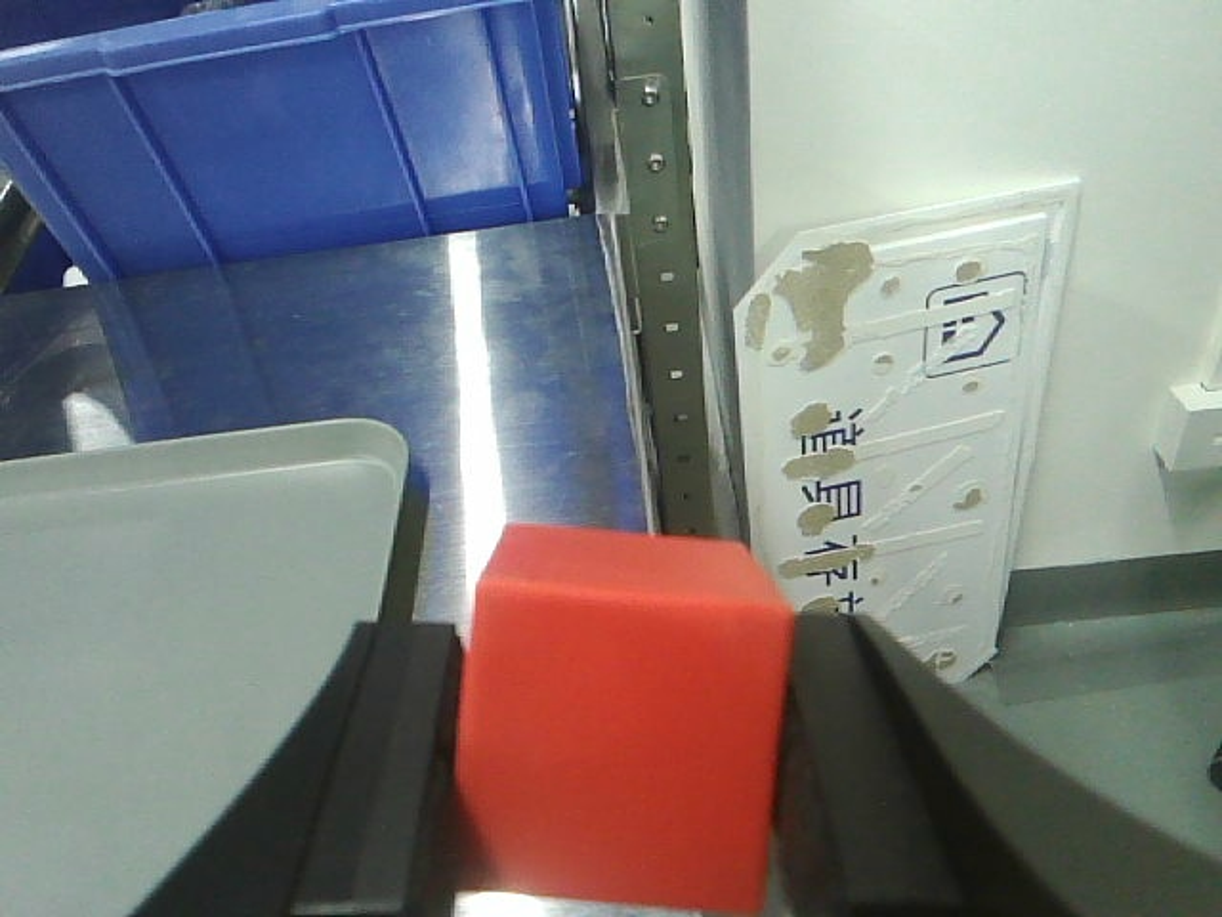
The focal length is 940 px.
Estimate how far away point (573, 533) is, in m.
0.12
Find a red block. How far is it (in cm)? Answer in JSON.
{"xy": [625, 669], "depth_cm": 9.3}
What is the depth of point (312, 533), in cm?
39.0
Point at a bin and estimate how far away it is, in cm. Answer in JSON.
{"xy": [172, 142], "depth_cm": 54.9}
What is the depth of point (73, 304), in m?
0.56
